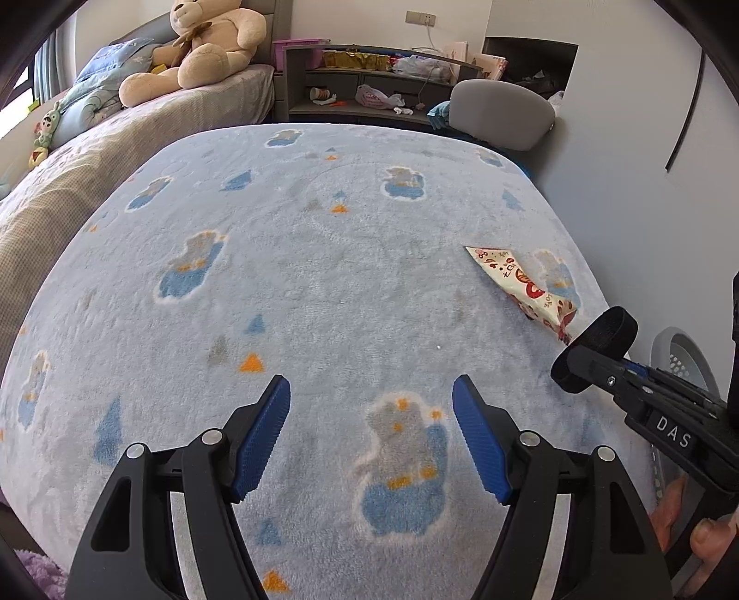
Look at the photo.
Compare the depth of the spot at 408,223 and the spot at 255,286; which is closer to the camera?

the spot at 255,286

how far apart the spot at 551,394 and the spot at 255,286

23.2 centimetres

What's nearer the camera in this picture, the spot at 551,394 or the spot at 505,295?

the spot at 551,394

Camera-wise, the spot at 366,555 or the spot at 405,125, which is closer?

the spot at 366,555

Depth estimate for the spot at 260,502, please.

11.7 centimetres

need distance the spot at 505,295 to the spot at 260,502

23.0 centimetres

